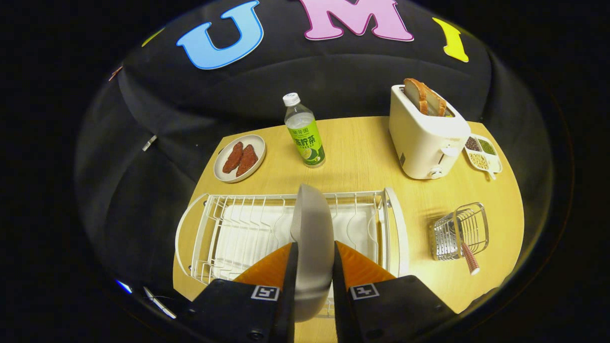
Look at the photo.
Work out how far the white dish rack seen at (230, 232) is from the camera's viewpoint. Roughly 342 millimeters
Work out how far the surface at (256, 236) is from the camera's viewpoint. Roughly 322 millimeters
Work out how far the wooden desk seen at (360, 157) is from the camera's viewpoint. Roughly 400 millimeters
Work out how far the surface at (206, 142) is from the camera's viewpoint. Roughly 701 millimeters
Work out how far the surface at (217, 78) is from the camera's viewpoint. Roughly 415 millimeters
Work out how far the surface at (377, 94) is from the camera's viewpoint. Roughly 457 millimeters
